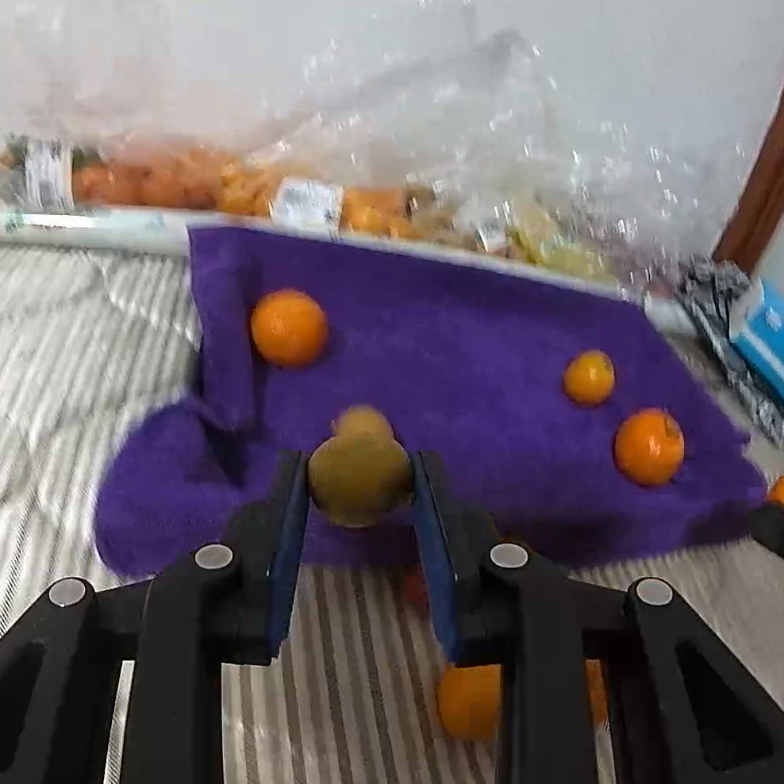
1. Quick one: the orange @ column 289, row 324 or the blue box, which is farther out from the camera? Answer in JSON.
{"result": "blue box"}
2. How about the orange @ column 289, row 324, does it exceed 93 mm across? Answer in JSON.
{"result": false}
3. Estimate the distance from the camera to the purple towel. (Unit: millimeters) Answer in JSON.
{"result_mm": 311}
